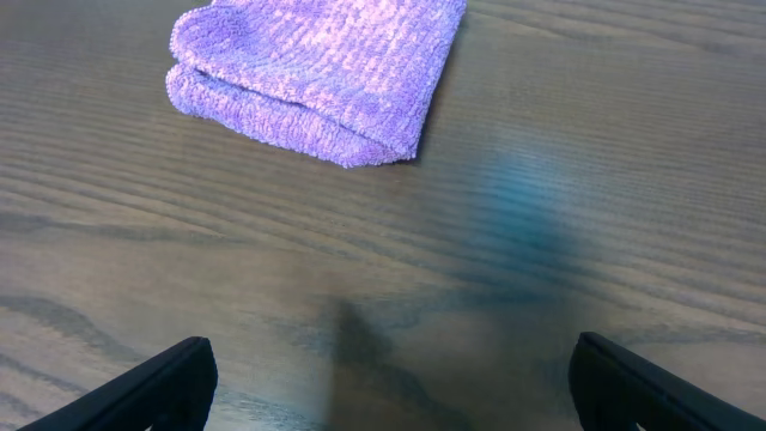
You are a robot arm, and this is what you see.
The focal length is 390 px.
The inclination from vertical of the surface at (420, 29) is 75 deg.
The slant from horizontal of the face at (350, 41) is 11 deg.
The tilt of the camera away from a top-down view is 27 deg.
